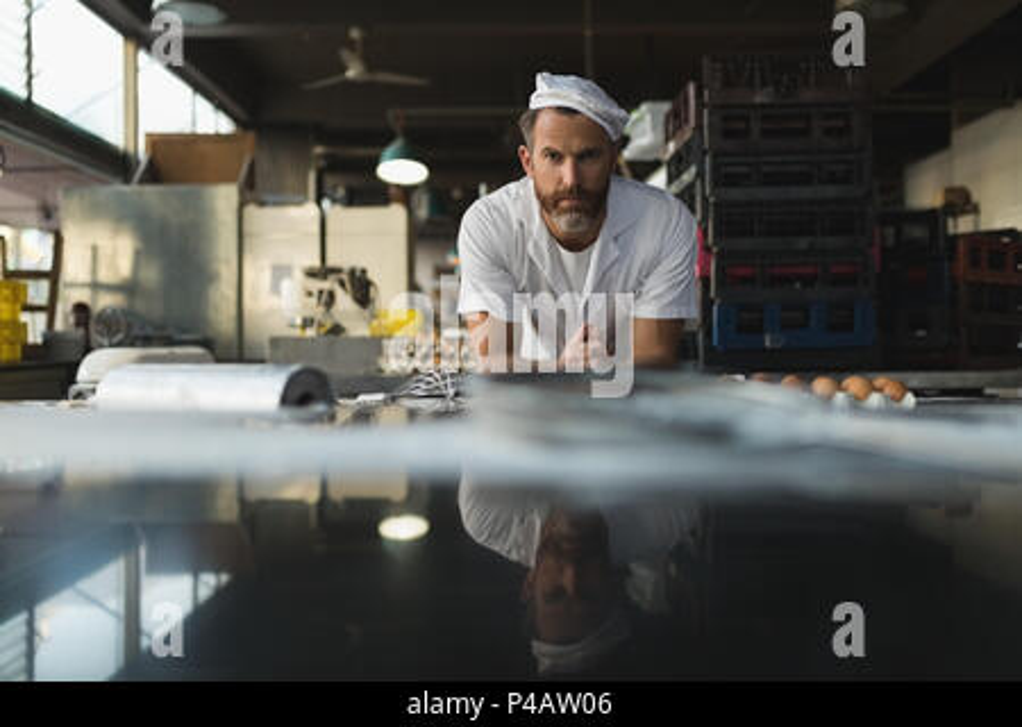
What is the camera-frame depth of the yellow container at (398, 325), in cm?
437.7
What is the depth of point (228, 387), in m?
0.92
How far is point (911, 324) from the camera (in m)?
4.03
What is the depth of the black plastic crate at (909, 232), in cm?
430.1
